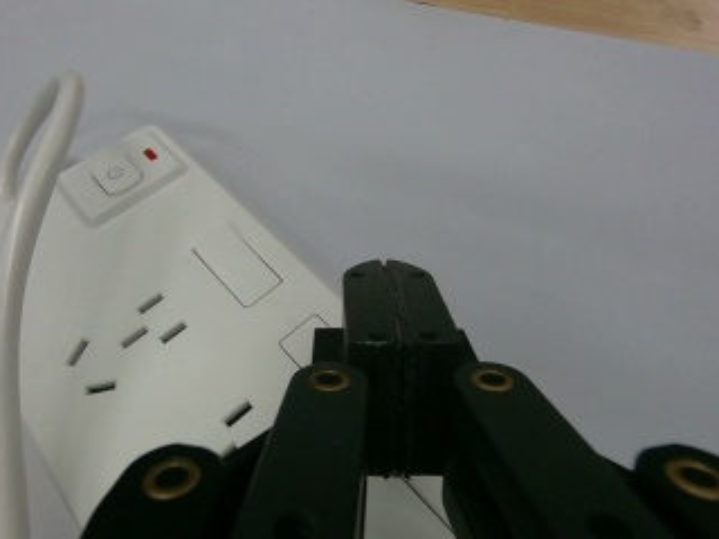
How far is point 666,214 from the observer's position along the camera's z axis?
189 millimetres

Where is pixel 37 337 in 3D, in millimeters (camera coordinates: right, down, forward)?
(-92, 20, 135)

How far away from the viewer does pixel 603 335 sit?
6.39 inches

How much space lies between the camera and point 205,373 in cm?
12.9

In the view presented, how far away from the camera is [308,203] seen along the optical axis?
7.59 inches

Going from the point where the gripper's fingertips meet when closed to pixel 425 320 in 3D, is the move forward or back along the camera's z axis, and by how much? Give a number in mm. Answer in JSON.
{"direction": "back", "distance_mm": 27}

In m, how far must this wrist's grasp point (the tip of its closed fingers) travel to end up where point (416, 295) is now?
0.020

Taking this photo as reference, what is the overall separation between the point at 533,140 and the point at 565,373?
0.104m

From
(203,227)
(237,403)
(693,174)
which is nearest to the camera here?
(237,403)

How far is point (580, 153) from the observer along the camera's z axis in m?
0.206

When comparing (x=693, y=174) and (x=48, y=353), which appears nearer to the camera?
(x=48, y=353)

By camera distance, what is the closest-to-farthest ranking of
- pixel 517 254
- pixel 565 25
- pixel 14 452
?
1. pixel 14 452
2. pixel 517 254
3. pixel 565 25

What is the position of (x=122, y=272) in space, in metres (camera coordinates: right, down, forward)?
(-0.072, 0.001, 0.146)

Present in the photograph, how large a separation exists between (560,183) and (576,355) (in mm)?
75

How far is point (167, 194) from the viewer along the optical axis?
0.163 m

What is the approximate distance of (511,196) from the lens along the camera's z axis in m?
0.194

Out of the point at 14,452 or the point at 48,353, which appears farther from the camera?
the point at 48,353

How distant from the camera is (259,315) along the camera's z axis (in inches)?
5.43

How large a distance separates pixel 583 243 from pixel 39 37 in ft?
0.950

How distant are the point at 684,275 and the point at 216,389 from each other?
0.529 feet

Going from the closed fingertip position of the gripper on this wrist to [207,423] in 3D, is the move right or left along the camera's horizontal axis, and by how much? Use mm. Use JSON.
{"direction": "left", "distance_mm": 43}

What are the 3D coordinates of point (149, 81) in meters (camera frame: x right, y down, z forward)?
(-0.103, -0.092, 0.233)

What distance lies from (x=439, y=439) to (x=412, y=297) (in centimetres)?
2.6

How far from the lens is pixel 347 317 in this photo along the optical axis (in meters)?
0.086

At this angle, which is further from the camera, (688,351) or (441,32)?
(441,32)

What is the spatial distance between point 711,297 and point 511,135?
0.317 ft

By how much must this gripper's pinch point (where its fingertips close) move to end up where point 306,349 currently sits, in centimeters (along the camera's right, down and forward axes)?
(-1.9, 1.5, 2.0)
